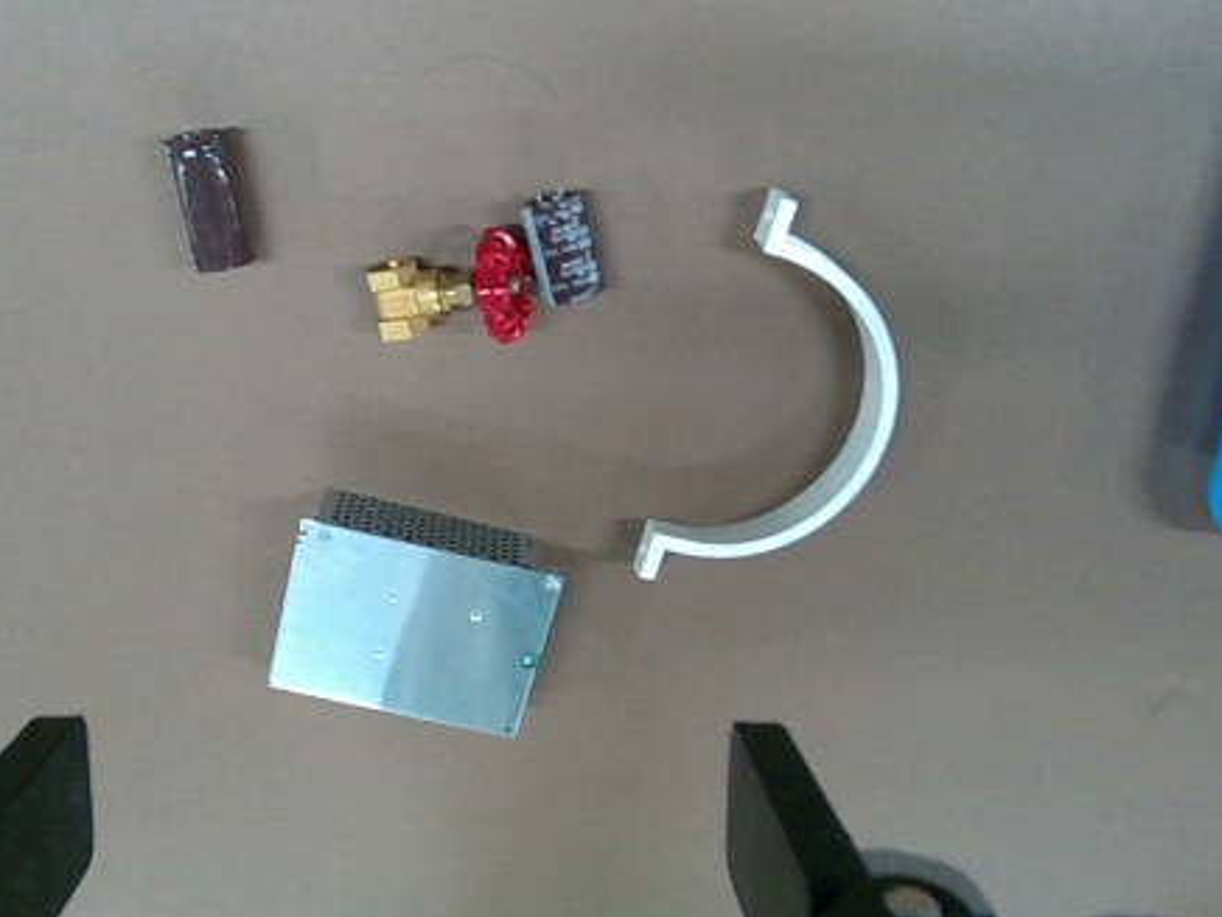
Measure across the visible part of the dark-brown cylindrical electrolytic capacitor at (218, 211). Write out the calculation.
Real span ≈ 6.2 cm
Opposite edges: (198, 130), (233, 266)
Span in the image = sqrt((233 - 198)^2 + (266 - 130)^2) = 140 px
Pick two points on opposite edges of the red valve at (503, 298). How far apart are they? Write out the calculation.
Real span ≈ 5.1 cm
Opposite edges: (499, 227), (507, 342)
Span in the image = sqrt((507 - 499)^2 + (342 - 227)^2) = 115 px
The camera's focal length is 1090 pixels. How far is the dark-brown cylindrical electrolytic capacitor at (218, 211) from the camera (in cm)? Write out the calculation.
Depth = focal length * real span / span in the image = 1090 * 6.2 / 140 = 48.3 cm
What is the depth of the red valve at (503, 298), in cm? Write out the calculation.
Depth = focal length * real span / span in the image = 1090 * 5.1 / 115 = 48.3 cm
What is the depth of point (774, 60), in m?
0.484
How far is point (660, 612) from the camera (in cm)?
57.5
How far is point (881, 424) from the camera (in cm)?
51.1
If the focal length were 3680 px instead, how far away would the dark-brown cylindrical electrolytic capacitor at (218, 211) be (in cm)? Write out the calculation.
Depth = focal length * real span / span in the image = 3680 * 6.2 / 140 = 163.0 cm
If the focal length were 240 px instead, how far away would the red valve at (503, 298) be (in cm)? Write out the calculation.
Depth = focal length * real span / span in the image = 240 * 5.1 / 115 = 10.6 cm
